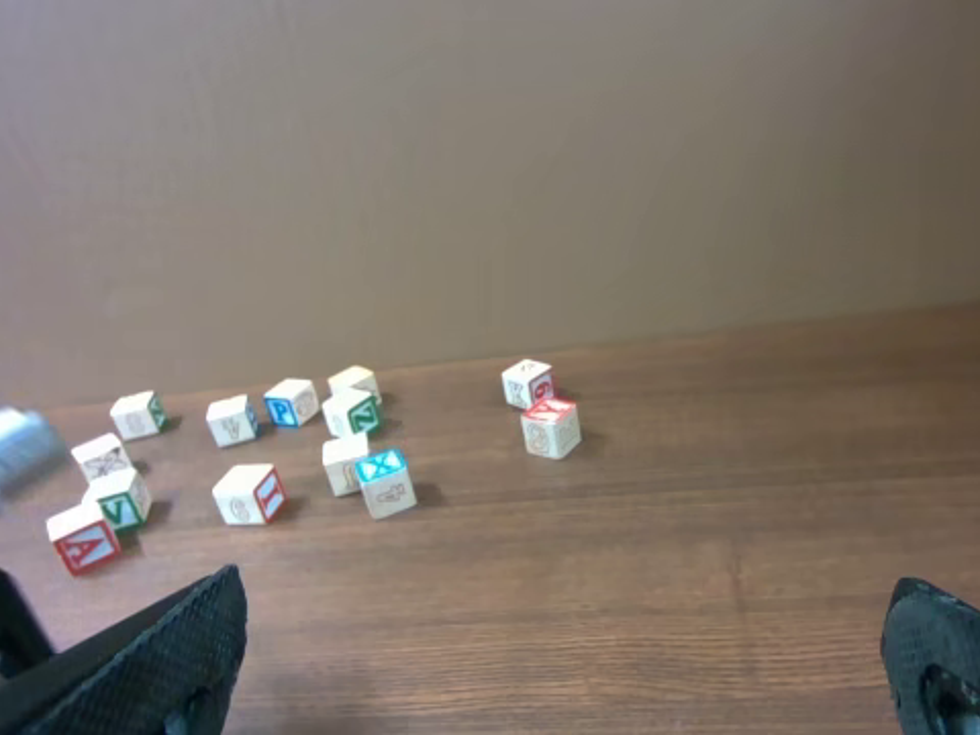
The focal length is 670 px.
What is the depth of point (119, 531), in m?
0.456
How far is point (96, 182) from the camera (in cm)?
57.8
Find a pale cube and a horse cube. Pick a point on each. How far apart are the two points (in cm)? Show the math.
Pale cube: at (341, 450), depth ~ 46.1 cm
Horse cube: at (552, 421), depth ~ 45.8 cm
Offset in the image plane ~ 14.8 cm
Depth offset = 46.1 - 45.8 = 0.3 cm
Total distance = sqrt(offset in the image plane**2 + depth offset**2) = sqrt(14.8**2 + 0.3**2) = 14.8 cm
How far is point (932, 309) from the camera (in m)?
0.603
